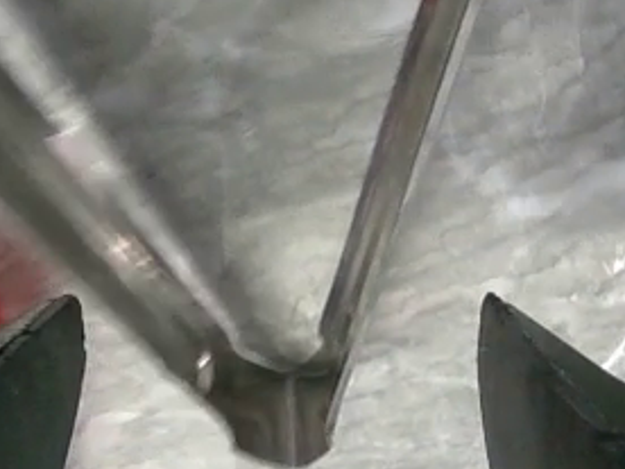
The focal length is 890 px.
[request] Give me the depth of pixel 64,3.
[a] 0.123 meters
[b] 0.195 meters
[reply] [a]
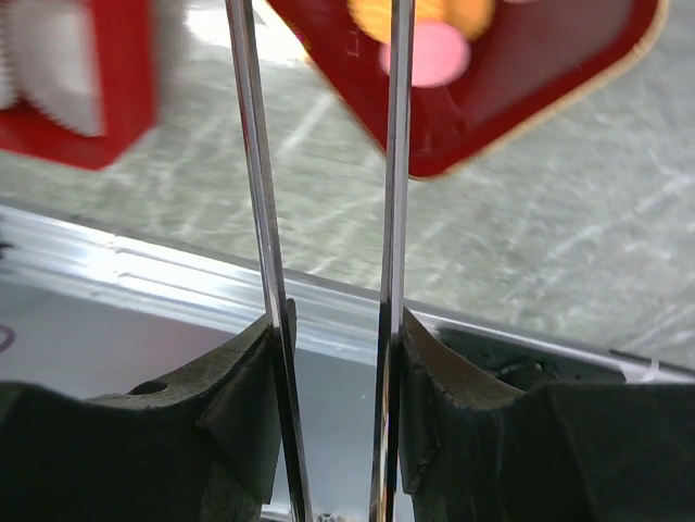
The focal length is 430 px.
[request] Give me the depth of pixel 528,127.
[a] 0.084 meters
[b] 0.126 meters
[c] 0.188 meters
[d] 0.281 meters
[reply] [d]
